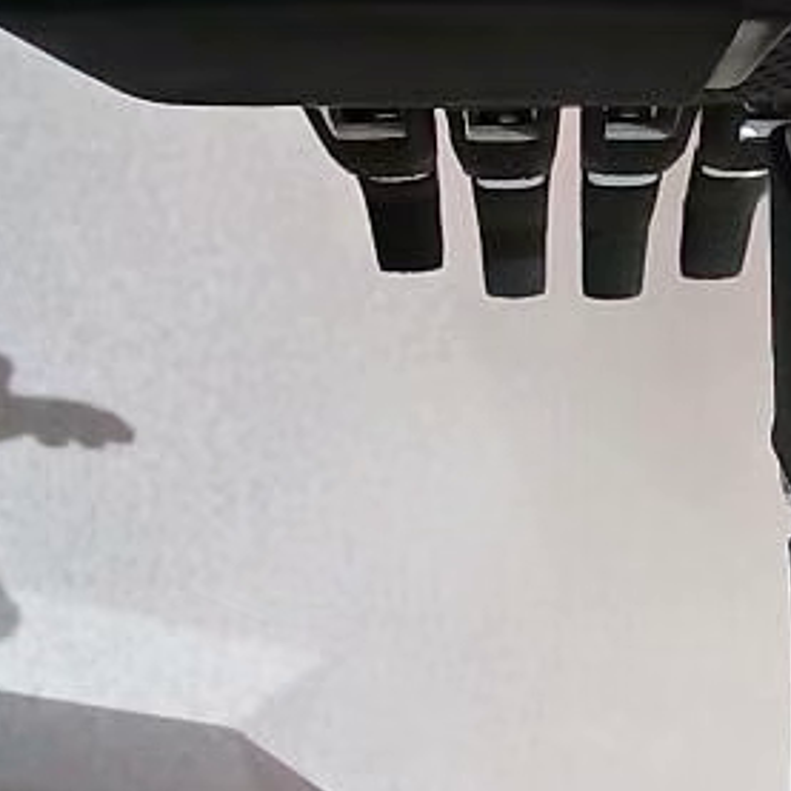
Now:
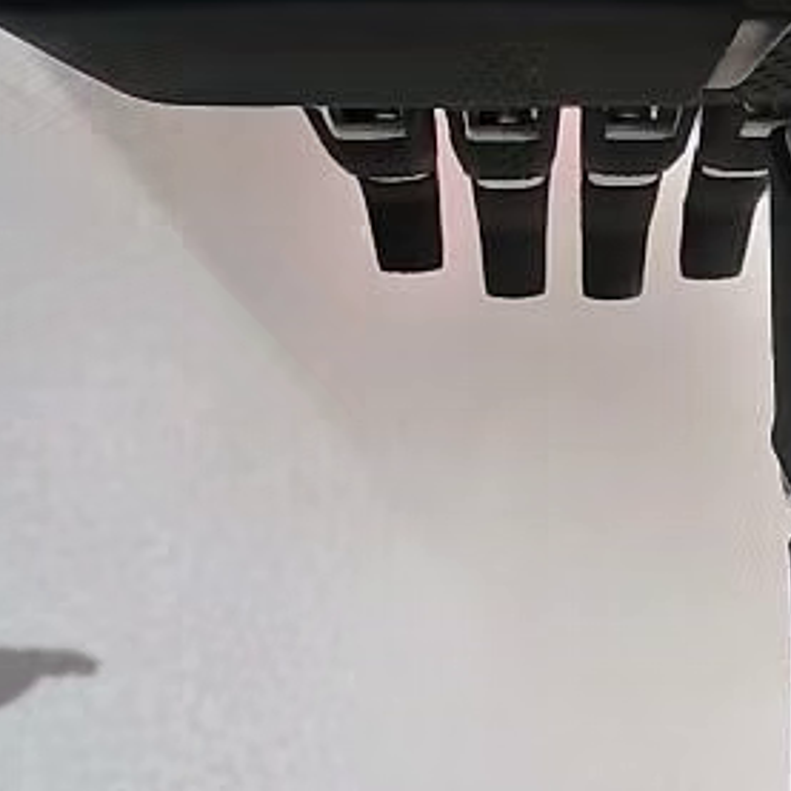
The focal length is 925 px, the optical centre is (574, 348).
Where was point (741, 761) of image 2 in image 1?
[710, 674]
